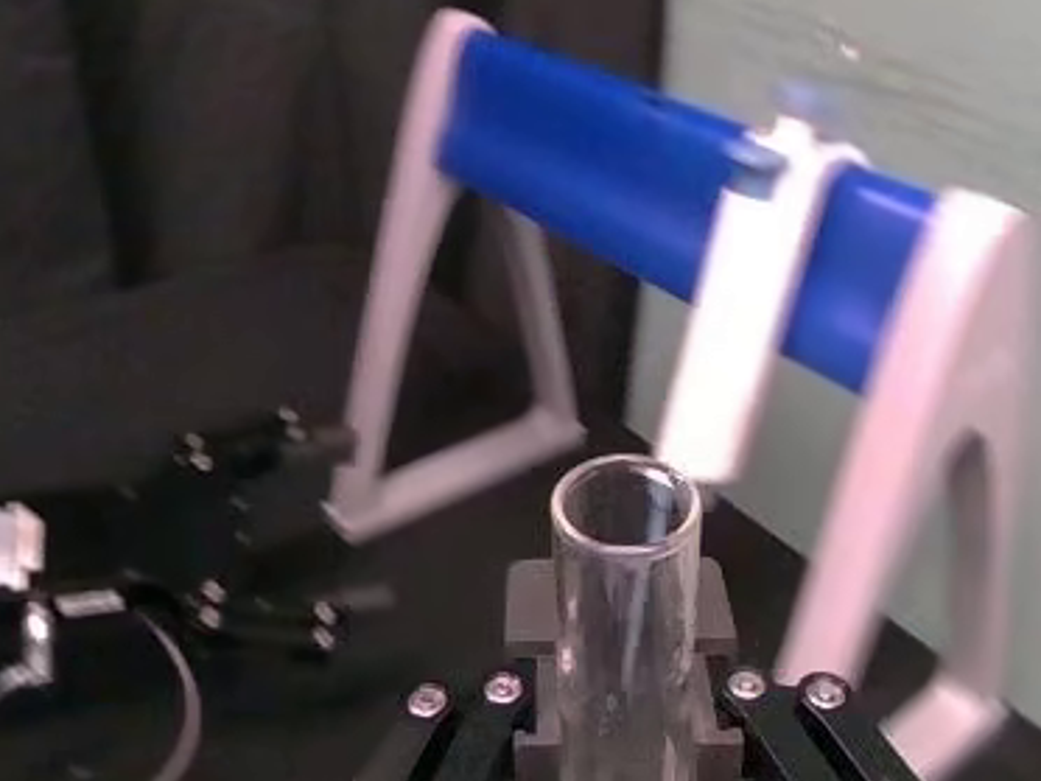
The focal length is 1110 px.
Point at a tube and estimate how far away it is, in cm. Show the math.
Pixel: (622, 510)
Endpoints: (558, 642), (692, 642)
Span in pixels = 692 - 558 = 134 px
Actual span ≈ 1.6 cm
Distance = focal length * actual span / span in pixels = 1110 * 1.6 / 134 = 13.3 cm
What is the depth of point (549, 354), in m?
0.66
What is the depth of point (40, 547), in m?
0.41
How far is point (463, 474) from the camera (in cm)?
65.0
